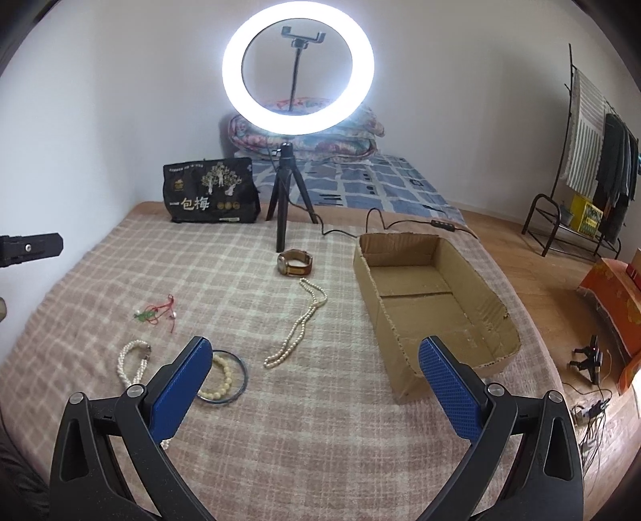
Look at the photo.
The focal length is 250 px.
Any idea which is longer in real life, the wristwatch at pixel x=285, y=257 or the black package at pixel x=216, y=190?
black package
If the robot picked up the wristwatch at pixel x=285, y=257, which horizontal direction would it need to carry it to reach the cardboard box at pixel x=419, y=290?
right
Which way does the black package at pixel x=216, y=190 have to go in the picture to reach the cardboard box at pixel x=419, y=290? Up or down?
down
Which side of the image should the black package at pixel x=216, y=190 move toward to become horizontally centred?
right
Which vertical direction in the frame gets the black tripod at pixel x=288, y=169 over to the cardboard box at pixel x=419, y=290?
down
Pretend the robot grabs the cardboard box at pixel x=419, y=290 and brings it to the black tripod at pixel x=288, y=169. Does the gripper carry it left or right in the frame?
left
